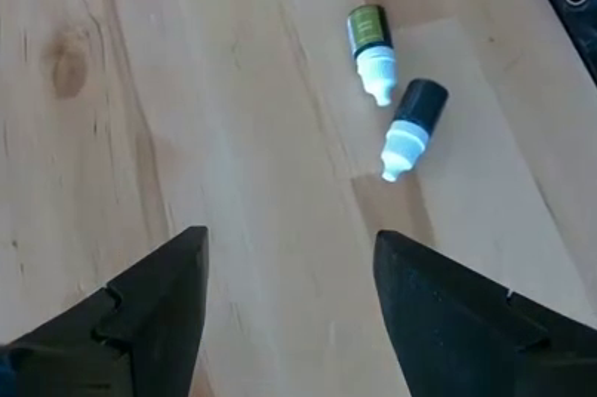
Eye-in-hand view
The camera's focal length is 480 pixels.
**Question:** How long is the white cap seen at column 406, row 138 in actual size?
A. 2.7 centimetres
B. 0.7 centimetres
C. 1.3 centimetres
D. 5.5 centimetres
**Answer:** A

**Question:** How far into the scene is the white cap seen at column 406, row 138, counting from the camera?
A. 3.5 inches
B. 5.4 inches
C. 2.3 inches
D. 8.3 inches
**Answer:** D

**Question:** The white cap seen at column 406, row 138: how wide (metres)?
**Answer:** 0.015 metres

